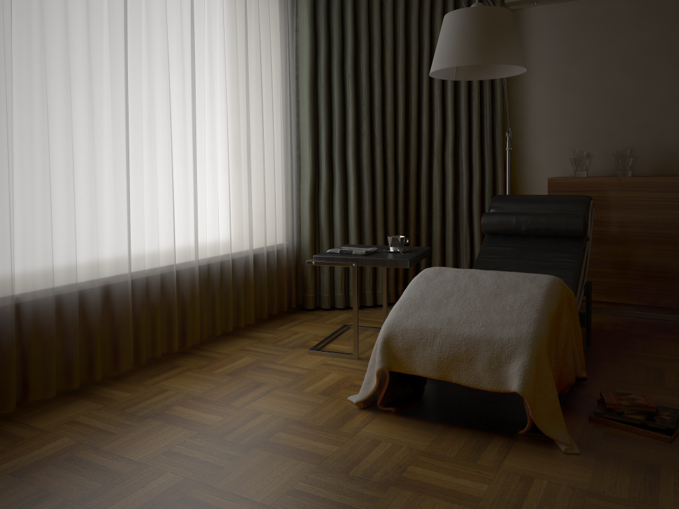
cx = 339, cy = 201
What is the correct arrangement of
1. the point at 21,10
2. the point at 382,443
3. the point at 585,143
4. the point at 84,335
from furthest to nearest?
the point at 585,143
the point at 84,335
the point at 21,10
the point at 382,443

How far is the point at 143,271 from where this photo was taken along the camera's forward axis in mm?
2842

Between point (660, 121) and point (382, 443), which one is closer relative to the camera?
point (382, 443)

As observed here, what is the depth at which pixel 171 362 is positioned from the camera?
2.97m

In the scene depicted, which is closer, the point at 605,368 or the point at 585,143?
the point at 605,368

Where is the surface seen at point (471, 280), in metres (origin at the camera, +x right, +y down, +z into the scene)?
(0.55, 0.33, 2.46)

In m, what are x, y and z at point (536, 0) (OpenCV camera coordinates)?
(1.41, -1.45, 4.20)

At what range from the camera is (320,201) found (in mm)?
4002

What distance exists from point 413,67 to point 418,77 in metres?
0.10

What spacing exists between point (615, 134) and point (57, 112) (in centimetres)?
356

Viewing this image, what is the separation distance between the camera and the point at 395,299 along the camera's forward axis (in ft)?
13.7

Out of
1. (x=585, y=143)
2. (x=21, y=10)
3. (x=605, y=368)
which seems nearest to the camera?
(x=21, y=10)

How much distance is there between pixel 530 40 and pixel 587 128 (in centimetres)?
79

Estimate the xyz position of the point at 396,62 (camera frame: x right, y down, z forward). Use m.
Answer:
(0.40, -0.98, 4.11)

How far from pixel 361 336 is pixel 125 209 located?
151 centimetres

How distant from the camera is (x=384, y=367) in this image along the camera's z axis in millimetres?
2214

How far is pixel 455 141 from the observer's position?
430cm

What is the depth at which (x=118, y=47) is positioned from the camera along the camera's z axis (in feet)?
8.82

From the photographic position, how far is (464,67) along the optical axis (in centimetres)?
296

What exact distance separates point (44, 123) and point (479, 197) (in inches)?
116

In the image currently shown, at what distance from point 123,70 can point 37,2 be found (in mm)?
458

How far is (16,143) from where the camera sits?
91.7 inches

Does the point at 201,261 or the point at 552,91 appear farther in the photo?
the point at 552,91
